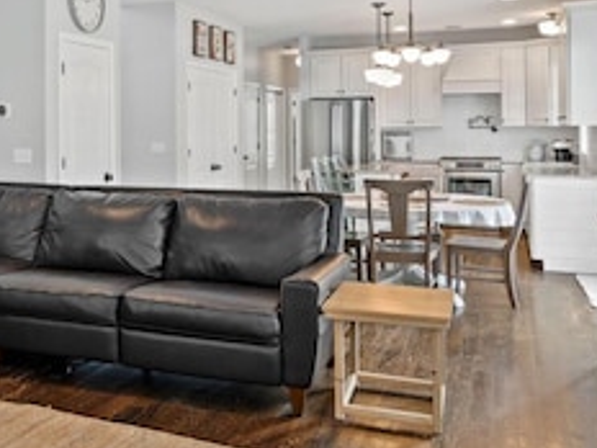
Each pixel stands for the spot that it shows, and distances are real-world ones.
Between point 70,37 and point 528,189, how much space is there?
4.16 metres

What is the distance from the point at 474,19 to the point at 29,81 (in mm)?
5596

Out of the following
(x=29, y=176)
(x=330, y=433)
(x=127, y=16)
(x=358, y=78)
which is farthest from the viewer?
(x=358, y=78)

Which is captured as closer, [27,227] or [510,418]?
[510,418]

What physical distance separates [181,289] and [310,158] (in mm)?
6426

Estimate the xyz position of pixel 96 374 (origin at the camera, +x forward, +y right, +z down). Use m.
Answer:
(3.79, -1.09, 0.79)

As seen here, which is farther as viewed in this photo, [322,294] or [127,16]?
[127,16]

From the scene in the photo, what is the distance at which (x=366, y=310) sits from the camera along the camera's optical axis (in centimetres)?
319

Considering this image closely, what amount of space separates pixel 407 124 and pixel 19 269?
6.30 m

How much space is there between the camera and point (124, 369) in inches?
153

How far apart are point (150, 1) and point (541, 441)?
5253mm

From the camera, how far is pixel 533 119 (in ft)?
29.3

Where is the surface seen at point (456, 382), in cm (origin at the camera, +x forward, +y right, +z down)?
(395, 74, 77)

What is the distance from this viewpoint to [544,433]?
132 inches

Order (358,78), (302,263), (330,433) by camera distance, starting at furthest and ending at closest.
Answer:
(358,78), (302,263), (330,433)

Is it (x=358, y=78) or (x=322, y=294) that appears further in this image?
(x=358, y=78)

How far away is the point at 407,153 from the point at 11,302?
6882 mm

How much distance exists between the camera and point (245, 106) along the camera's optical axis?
355 inches

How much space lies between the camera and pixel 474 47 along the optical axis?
905cm

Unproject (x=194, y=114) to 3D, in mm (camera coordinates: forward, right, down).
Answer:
(7245, -1088, -1116)

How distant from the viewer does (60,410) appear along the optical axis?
3229 millimetres

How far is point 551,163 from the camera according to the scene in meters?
8.80

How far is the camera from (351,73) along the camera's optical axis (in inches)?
373
